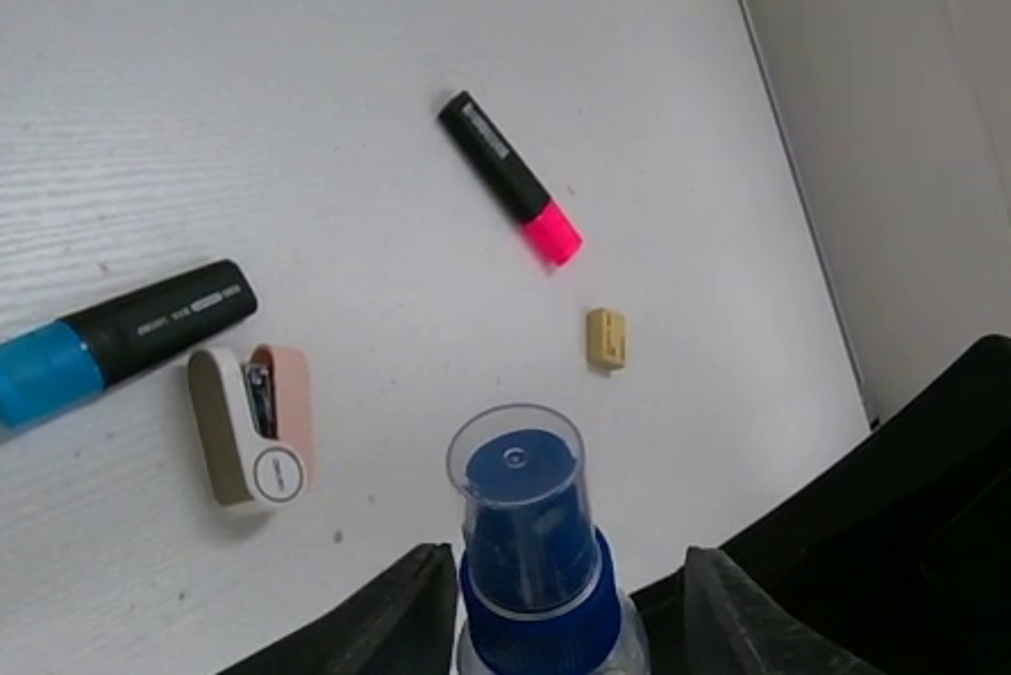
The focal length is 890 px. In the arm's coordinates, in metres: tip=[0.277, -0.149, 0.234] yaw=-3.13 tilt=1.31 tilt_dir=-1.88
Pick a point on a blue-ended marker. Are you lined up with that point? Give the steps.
Blue-ended marker: at (64, 362)
Where the gripper would land, going straight down: (74, 637)
Error right in the picture ≈ -0.021 m
Error up in the picture ≈ 0.087 m
Picture right, in the arm's axes = (cos(yaw), sin(yaw)) = (cos(-3.13), sin(-3.13)) = (-1.000, -0.012)
Picture up, in the arm's axes = (-sin(yaw), cos(yaw)) = (0.012, -1.000)
Move = error right · picture right + error up · picture up = -0.021 · (-1.000, -0.012) + 0.087 · (0.012, -1.000) = (0.022, -0.087) m
Goal = tip + move = (0.277, -0.149) + (0.022, -0.087) = (0.299, -0.236) m
Length of the move = √(0.022² + (-0.087)²) = 0.090 m
Lined up (within 0.02 m)? 0.090 ≥ 0.02, so no
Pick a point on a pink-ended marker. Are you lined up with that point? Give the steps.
Pink-ended marker: at (473, 132)
Where the gripper would land, going straight down: (74, 637)
Error right in the picture ≈ 0.149 m
Error up in the picture ≈ 0.266 m
Picture right, in the arm's axes = (cos(yaw), sin(yaw)) = (cos(-3.13), sin(-3.13)) = (-1.000, -0.012)
Picture up, in the arm's axes = (-sin(yaw), cos(yaw)) = (0.012, -1.000)
Move = error right · picture right + error up · picture up = 0.149 · (-1.000, -0.012) + 0.266 · (0.012, -1.000) = (-0.146, -0.268) m
Goal = tip + move = (0.277, -0.149) + (-0.146, -0.268) = (0.131, -0.417) m
Length of the move = √((-0.146)² + (-0.268)²) = 0.305 m
Lined up (within 0.02 m)? 0.305 ≥ 0.02, so no
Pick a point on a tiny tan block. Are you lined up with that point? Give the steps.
Tiny tan block: at (605, 326)
Where the gripper would land, going straight down: (74, 637)
Error right in the picture ≈ 0.260 m
Error up in the picture ≈ 0.195 m
Picture right, in the arm's axes = (cos(yaw), sin(yaw)) = (cos(-3.13), sin(-3.13)) = (-1.000, -0.012)
Picture up, in the arm's axes = (-sin(yaw), cos(yaw)) = (0.012, -1.000)
Move = error right · picture right + error up · picture up = 0.260 · (-1.000, -0.012) + 0.195 · (0.012, -1.000) = (-0.258, -0.198) m
Goal = tip + move = (0.277, -0.149) + (-0.258, -0.198) = (0.019, -0.347) m
Length of the move = √((-0.258)² + (-0.198)²) = 0.325 m
Lined up (within 0.02 m)? 0.325 ≥ 0.02, so no
